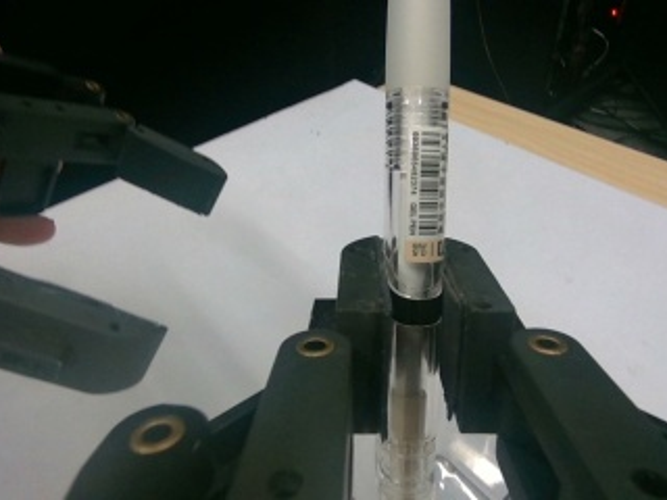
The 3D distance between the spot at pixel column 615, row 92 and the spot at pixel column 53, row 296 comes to 1.963 m.
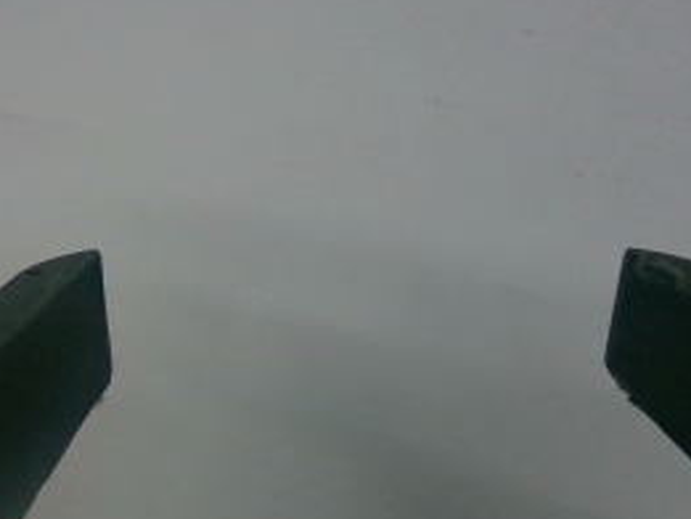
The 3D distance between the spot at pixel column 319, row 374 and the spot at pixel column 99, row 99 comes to 0.130 m.
